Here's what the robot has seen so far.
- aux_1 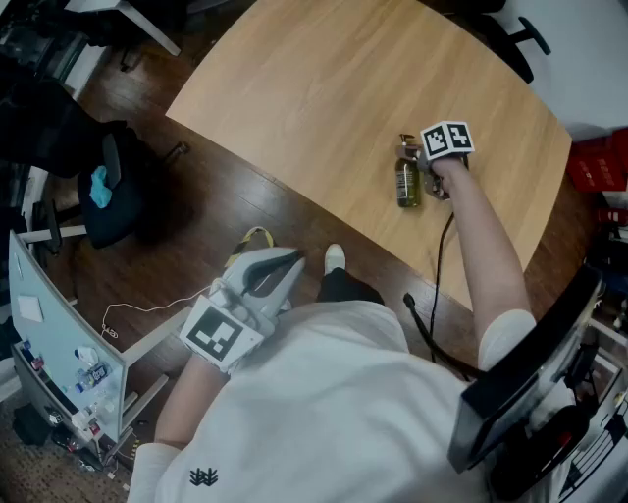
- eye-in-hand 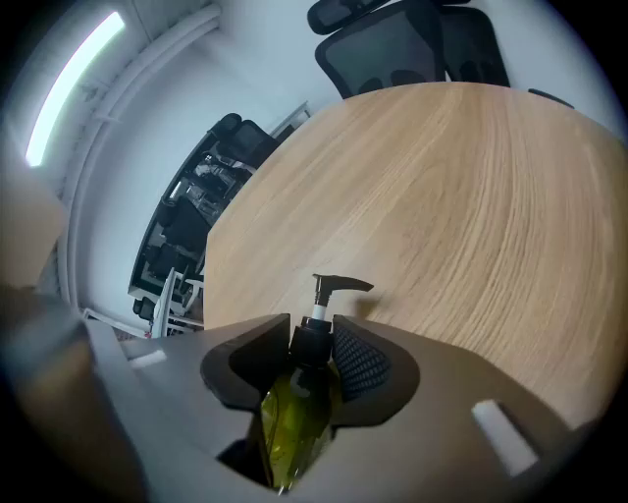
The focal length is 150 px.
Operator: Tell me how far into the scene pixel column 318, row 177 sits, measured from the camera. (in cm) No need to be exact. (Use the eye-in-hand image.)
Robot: Approximately 22 centimeters
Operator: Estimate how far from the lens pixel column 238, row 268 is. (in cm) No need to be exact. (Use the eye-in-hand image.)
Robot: Approximately 24 centimeters
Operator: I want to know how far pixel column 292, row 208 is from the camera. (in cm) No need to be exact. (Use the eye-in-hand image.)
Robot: Approximately 22 centimeters
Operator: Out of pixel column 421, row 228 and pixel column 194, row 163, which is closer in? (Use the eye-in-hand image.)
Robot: Pixel column 421, row 228
